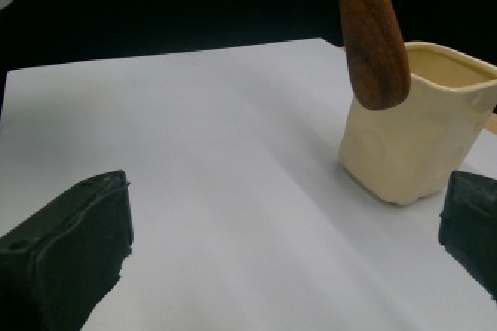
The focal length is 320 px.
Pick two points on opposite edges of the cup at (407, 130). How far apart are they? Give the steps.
Actual size ≈ 13.2 cm
Endpoints: (372, 192), (454, 51)
Size in pixels = √((454 - 372)² + (192 - 51)²) = 163 px
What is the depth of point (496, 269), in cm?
7.1
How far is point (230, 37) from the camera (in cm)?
91.4
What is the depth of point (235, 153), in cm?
31.4
